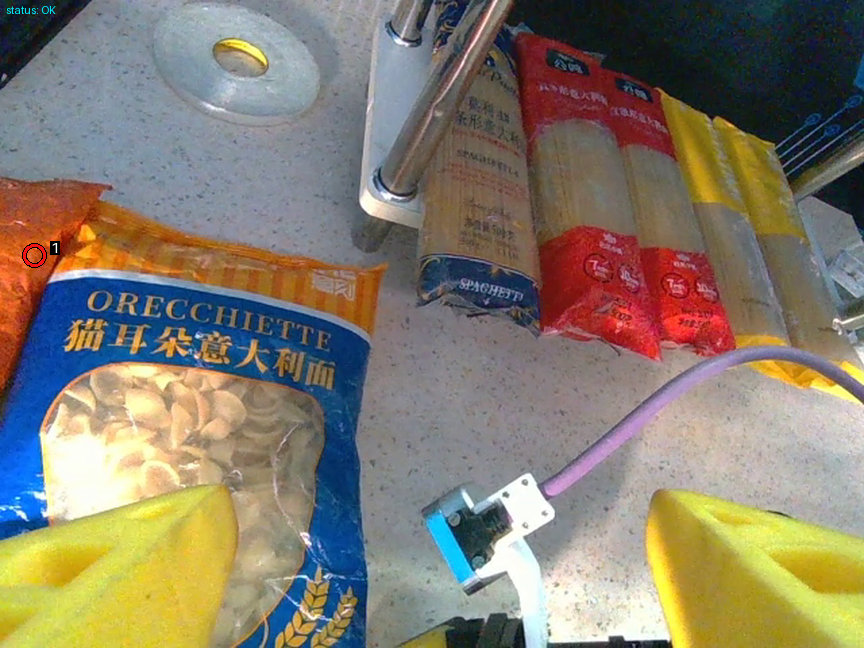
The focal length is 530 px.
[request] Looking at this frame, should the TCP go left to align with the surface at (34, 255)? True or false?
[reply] true
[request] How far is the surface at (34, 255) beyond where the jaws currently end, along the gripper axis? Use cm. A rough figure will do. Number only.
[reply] 16
